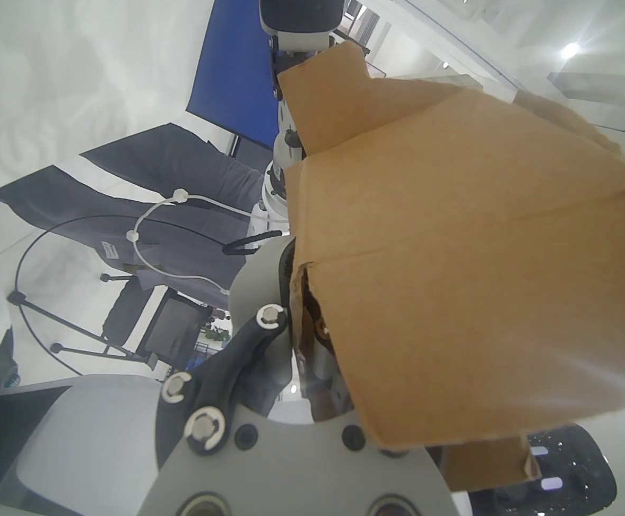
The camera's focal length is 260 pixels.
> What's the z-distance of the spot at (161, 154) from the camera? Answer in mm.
745
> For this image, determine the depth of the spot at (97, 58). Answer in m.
0.22
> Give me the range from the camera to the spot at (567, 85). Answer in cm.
428
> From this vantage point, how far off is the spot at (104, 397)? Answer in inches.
13
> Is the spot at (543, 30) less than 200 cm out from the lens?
no
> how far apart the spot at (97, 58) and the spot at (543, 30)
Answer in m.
7.15
